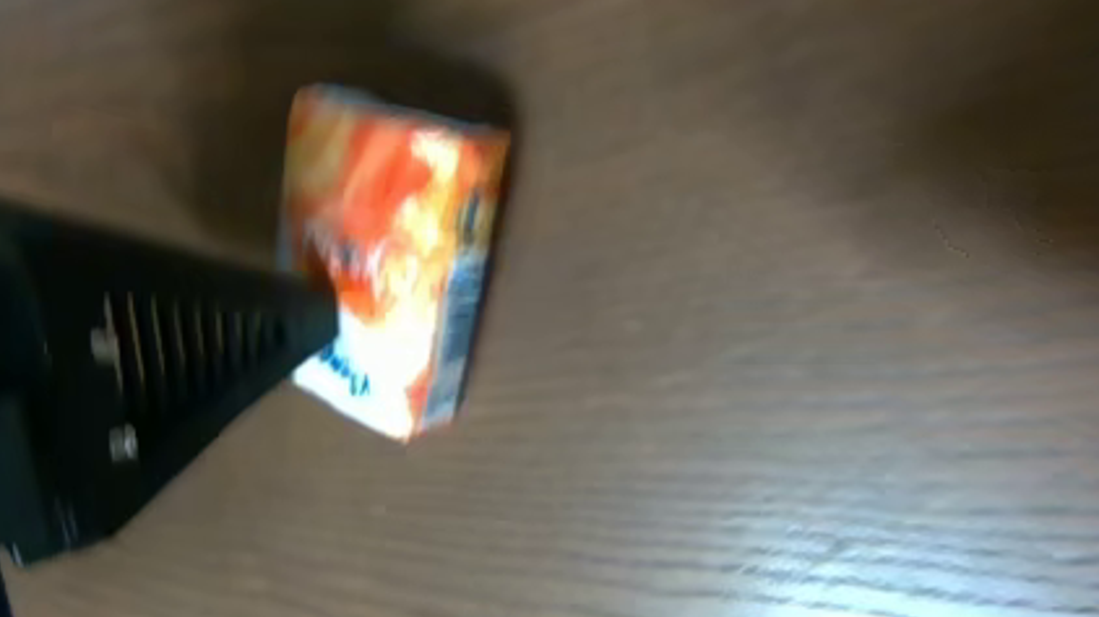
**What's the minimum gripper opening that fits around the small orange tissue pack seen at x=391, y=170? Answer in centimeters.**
5.2 centimeters or so.

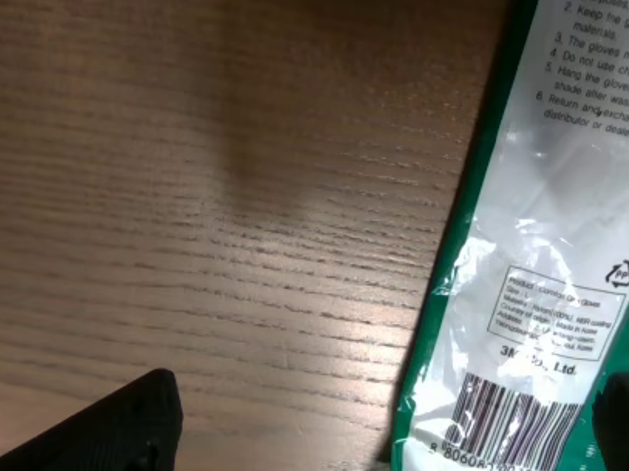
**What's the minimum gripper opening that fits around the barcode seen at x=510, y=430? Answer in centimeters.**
3.5 centimeters or so.

